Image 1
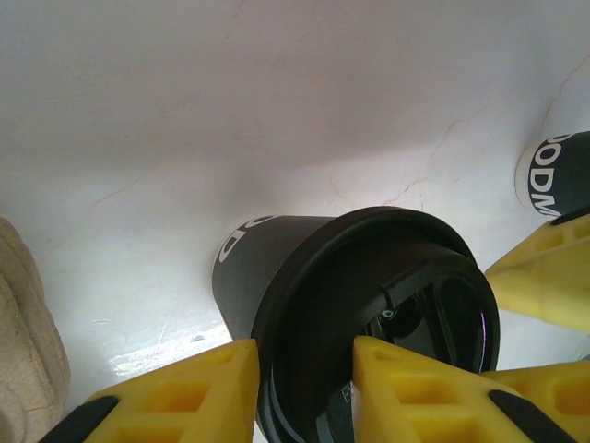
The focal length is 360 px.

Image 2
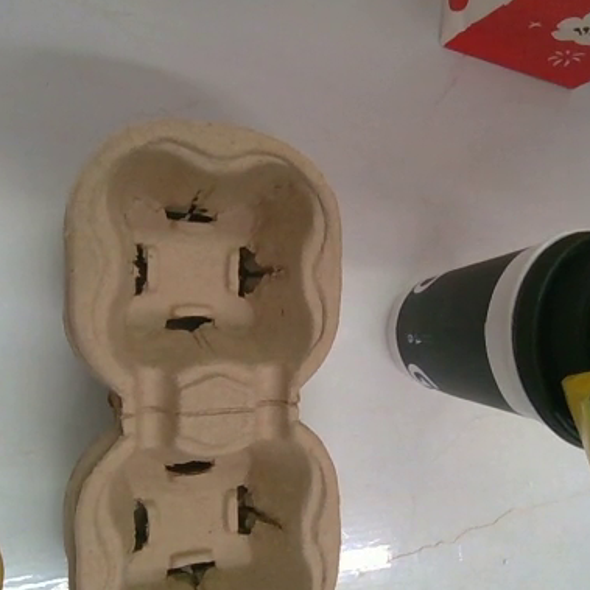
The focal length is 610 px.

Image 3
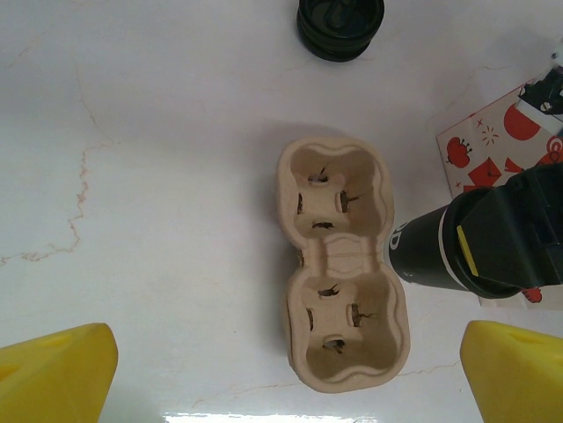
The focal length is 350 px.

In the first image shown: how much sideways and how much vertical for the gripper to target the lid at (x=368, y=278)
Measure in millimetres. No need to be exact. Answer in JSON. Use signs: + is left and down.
{"left_mm": -17, "down_mm": -19}

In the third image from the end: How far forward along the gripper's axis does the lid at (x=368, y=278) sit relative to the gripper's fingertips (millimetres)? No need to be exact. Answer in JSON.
{"result_mm": 8}

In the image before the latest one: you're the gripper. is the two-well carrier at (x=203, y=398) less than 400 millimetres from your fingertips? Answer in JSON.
{"result": true}

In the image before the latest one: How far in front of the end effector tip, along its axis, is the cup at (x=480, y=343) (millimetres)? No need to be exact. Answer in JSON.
{"result_mm": 157}

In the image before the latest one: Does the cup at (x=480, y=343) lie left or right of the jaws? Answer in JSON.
{"result": "right"}

